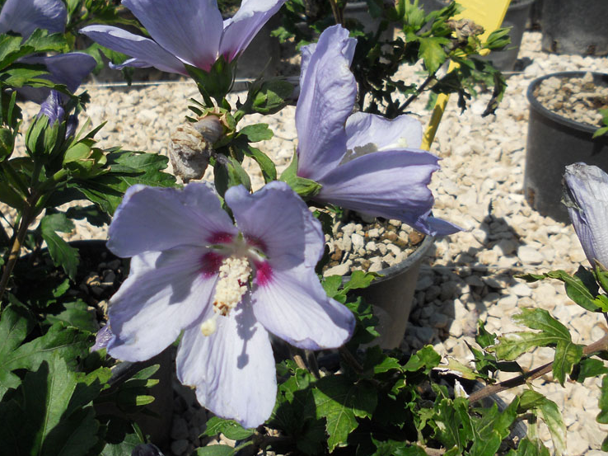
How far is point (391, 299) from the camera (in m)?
0.713
